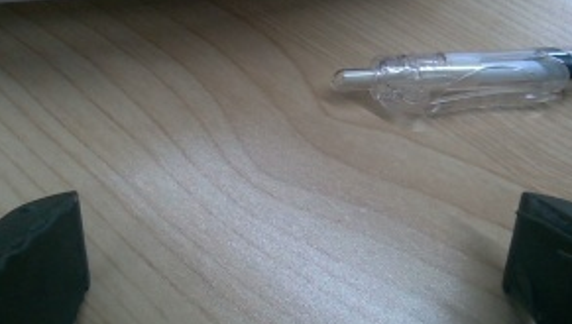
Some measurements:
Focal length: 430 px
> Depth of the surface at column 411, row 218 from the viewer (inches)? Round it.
4
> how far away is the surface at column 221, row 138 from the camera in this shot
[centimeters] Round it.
11
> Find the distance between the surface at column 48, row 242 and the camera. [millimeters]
68
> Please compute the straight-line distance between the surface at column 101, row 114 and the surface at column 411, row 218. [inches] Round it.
3
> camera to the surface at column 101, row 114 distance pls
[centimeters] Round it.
11
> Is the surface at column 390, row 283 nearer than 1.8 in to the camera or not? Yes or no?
No.
